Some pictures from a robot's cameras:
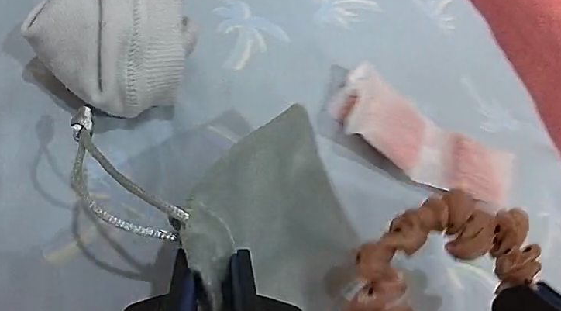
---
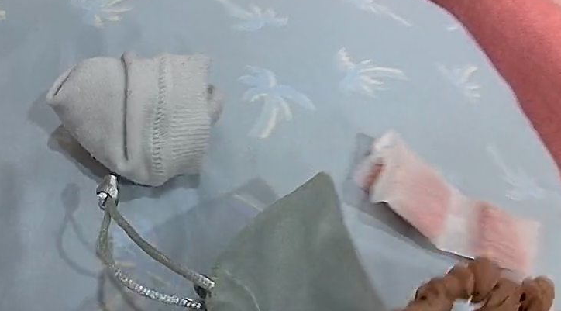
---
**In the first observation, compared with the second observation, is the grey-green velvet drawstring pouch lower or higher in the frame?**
higher

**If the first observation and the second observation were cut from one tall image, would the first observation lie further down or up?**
down

